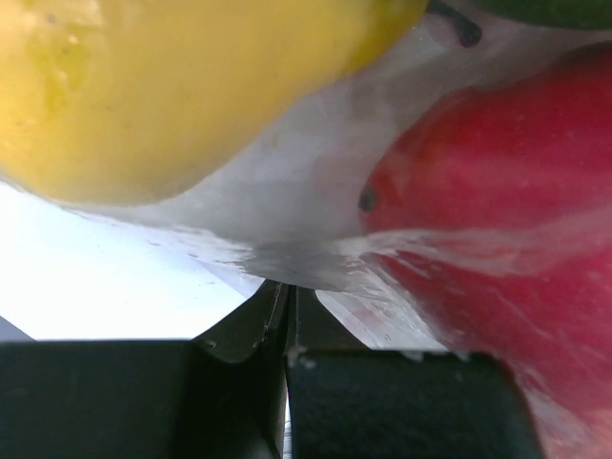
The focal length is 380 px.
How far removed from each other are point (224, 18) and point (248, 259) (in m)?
0.086

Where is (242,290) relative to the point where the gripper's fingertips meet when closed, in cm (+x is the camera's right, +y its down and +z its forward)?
(-2.1, 0.7, 0.9)

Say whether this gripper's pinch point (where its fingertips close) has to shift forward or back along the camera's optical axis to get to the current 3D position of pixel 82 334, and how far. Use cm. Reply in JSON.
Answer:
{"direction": "forward", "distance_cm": 3.7}

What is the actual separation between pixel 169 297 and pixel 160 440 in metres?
0.144

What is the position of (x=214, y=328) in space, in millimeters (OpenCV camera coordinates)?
(-20, 22, 86)

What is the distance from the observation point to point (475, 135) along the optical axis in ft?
0.217

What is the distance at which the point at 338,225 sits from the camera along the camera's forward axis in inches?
4.58

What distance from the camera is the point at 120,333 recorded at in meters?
0.184

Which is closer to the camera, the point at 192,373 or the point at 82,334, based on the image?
the point at 192,373

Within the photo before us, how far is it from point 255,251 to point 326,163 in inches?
1.61

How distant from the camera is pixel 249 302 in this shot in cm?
10.4

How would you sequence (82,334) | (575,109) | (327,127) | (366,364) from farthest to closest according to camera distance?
(82,334)
(327,127)
(575,109)
(366,364)

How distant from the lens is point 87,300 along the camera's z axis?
16.9 cm

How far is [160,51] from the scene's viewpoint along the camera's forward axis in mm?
67

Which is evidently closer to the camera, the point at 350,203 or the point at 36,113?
the point at 36,113

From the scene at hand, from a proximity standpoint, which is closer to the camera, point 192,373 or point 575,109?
point 192,373

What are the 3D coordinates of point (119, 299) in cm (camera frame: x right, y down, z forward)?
(-8.3, 3.0, 16.7)

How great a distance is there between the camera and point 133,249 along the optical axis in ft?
0.483

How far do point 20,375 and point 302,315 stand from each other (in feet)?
0.222

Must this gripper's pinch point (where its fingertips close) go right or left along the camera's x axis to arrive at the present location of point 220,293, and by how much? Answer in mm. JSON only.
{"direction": "left", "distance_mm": 31}

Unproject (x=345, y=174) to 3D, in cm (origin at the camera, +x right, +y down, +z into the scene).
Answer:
(1.3, -1.8, 11.4)

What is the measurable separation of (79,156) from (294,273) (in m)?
0.073

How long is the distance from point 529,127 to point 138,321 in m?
0.174

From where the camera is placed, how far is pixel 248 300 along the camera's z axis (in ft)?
0.345

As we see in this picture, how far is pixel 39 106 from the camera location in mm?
72

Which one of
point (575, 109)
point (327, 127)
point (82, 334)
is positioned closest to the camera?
point (575, 109)

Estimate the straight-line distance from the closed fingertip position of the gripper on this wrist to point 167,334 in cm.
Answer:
7.6
